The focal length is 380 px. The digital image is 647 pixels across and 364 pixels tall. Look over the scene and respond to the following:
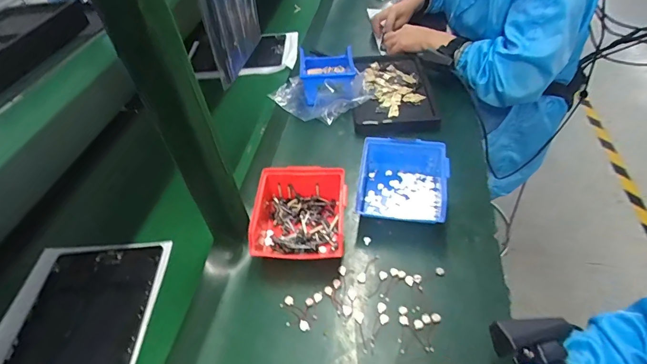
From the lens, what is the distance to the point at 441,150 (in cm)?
56.4

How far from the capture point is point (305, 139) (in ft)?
2.325

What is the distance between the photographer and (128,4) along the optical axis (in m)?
0.301

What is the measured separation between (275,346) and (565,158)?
1328mm

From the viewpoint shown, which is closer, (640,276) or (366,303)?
(366,303)

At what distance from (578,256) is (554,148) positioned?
41.1 cm

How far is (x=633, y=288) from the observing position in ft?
3.478

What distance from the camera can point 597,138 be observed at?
137.4 cm

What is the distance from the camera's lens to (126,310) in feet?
1.606

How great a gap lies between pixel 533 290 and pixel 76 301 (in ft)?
3.770

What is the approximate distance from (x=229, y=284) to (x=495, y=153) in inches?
25.62

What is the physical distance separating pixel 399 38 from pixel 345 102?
218mm

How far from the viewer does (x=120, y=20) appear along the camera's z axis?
31.1cm

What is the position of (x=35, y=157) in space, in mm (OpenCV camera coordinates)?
(-564, -48, 743)

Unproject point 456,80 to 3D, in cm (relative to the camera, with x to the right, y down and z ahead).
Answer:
(26.0, -20.0, 74.4)

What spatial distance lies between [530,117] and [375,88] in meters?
0.341

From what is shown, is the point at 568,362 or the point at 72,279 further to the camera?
the point at 72,279

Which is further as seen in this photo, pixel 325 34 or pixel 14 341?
pixel 325 34

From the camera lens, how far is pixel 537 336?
14.04 inches

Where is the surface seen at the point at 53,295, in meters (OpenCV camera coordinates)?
(-0.366, 0.154, 0.514)

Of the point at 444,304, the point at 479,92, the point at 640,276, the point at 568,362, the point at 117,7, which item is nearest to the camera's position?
the point at 117,7

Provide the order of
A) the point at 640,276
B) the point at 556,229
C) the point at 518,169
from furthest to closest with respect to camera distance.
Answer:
1. the point at 556,229
2. the point at 640,276
3. the point at 518,169

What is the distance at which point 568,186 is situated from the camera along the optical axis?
4.286 ft
